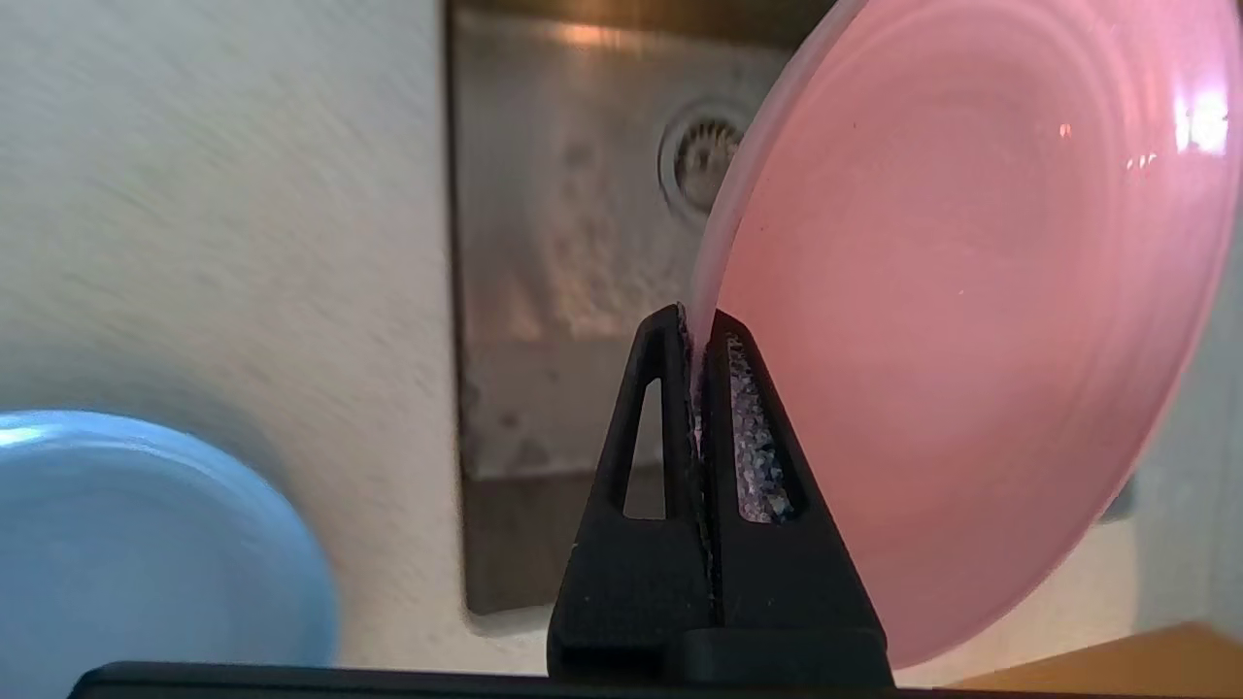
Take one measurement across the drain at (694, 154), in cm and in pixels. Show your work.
True size: about 10.3 cm
Endpoints: (671, 207), (718, 101)
Size in pixels = sqrt((718 - 671)^2 + (207 - 101)^2) = 116 px
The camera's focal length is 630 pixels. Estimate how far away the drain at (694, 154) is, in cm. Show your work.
Depth = focal length * true size / size in pixels = 630 * 10.3 / 116 = 55.9 cm
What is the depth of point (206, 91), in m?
0.257
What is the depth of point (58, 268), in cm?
24.8
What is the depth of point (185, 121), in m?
0.256
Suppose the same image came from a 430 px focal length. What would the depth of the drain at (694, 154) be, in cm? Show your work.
Depth = focal length * true size / size in pixels = 430 * 10.3 / 116 = 38.2 cm
